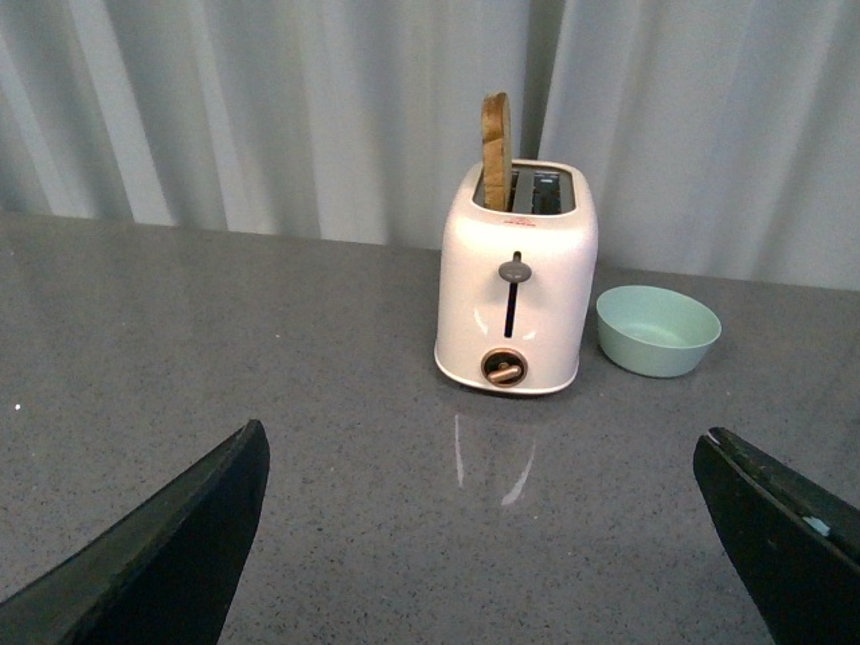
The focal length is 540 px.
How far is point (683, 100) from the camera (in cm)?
62.1
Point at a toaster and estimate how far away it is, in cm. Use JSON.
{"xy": [518, 265], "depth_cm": 38.9}
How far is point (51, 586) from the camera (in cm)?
6.1
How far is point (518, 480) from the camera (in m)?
0.408
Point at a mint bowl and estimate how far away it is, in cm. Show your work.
Location: (659, 348)
Endpoints: (598, 321), (712, 343)
Size in the image = sqrt((712 - 598)^2 + (343 - 321)^2) = 116 px
Actual size ≈ 11.1 cm
Distance = focal length * actual size / size in the image = 540 * 11.1 / 116 = 51.7 cm
